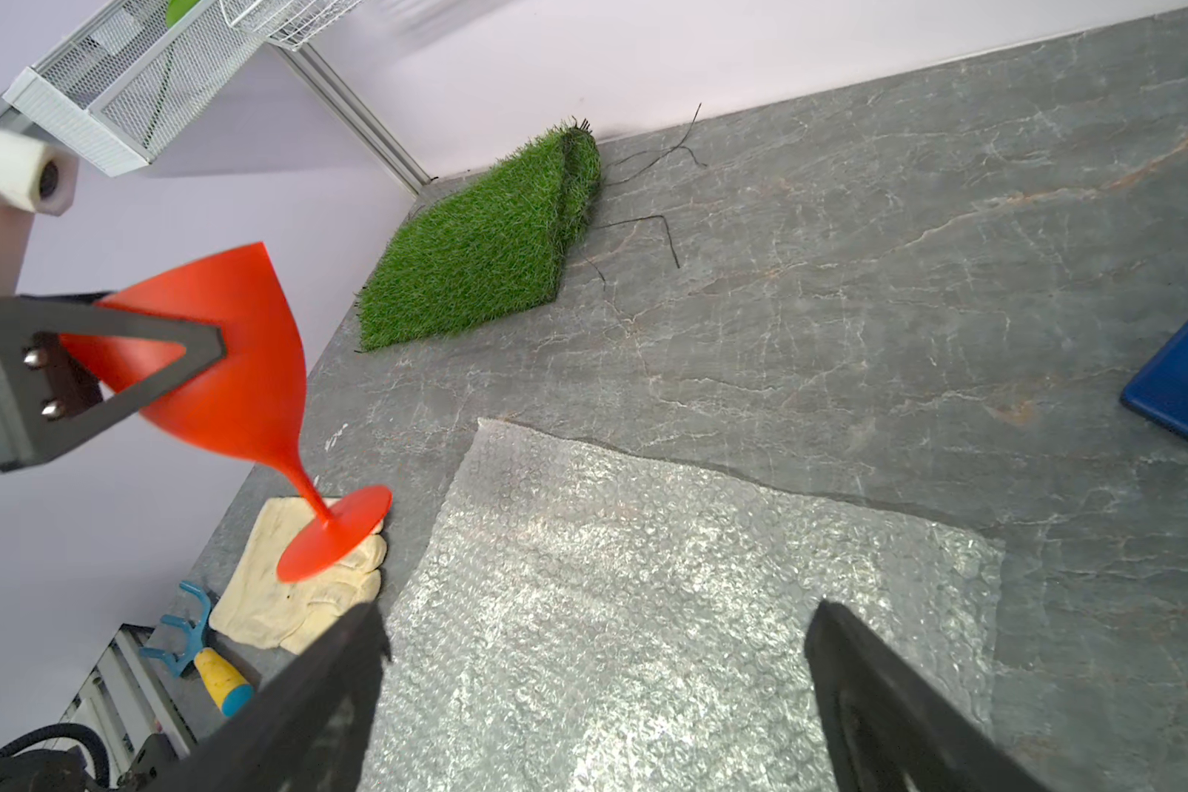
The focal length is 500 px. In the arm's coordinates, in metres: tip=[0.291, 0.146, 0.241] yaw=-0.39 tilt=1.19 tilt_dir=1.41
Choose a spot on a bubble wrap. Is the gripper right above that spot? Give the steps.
Bubble wrap: at (596, 674)
Where the gripper would land: (813, 721)
Error right in the picture ≈ -0.124 m
Error up in the picture ≈ 0.025 m
Picture right, in the arm's axes = (cos(yaw), sin(yaw)) = (cos(-0.39), sin(-0.39)) = (0.925, -0.380)
Picture up, in the arm's axes = (-sin(yaw), cos(yaw)) = (0.380, 0.925)
Move = error right · picture right + error up · picture up = -0.124 · (0.925, -0.380) + 0.025 · (0.380, 0.925) = (-0.105, 0.070) m
Goal = tip + move = (0.291, 0.146) + (-0.105, 0.070) = (0.186, 0.216) m
Distance to move = √((-0.105)² + 0.070²) = 0.126 m
Lined up (within 0.02 m)? 0.126 ≥ 0.02, so no
